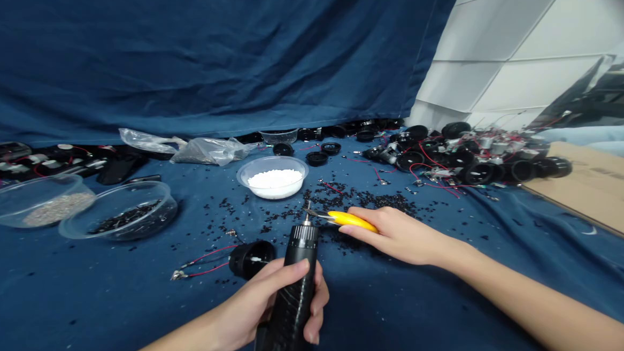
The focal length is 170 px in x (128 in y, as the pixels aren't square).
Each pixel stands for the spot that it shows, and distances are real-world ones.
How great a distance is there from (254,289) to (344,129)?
56.7 centimetres

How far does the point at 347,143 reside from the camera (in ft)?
1.850

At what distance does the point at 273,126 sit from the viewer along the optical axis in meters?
0.525

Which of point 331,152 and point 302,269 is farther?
point 331,152

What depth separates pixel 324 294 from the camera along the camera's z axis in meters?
0.172

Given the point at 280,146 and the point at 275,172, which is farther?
the point at 280,146

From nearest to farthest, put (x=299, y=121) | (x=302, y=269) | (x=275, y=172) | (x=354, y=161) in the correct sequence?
(x=302, y=269) < (x=275, y=172) < (x=354, y=161) < (x=299, y=121)

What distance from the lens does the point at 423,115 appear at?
58.6 centimetres

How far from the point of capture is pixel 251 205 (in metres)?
0.333

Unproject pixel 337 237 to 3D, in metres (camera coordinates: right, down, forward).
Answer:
(0.040, 0.132, 0.272)

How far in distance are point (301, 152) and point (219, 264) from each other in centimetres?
39.1

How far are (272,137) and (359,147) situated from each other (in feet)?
0.946

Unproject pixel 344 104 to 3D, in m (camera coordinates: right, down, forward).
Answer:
(0.096, -0.284, 0.524)

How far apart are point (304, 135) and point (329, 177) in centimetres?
25.4

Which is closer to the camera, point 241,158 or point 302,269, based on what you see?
point 302,269

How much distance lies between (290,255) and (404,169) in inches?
14.57

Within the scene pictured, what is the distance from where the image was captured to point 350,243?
0.263m

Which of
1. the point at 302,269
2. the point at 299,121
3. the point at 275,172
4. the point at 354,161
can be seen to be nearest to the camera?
the point at 302,269

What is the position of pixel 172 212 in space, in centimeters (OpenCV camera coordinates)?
(-25.5, 8.9, 30.0)

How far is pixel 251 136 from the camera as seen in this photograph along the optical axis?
1.884 ft

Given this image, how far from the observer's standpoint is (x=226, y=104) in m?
0.475

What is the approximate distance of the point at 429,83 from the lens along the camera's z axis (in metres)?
0.526

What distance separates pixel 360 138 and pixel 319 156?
0.211m
